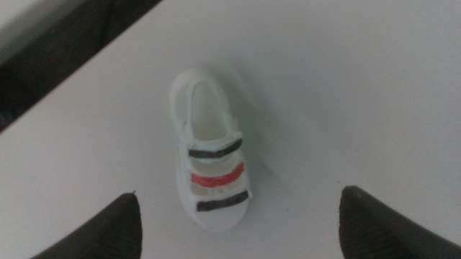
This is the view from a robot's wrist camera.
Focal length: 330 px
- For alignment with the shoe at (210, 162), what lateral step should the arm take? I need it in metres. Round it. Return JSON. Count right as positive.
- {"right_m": -0.02}
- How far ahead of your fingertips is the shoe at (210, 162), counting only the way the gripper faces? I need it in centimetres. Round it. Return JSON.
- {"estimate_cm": 13}
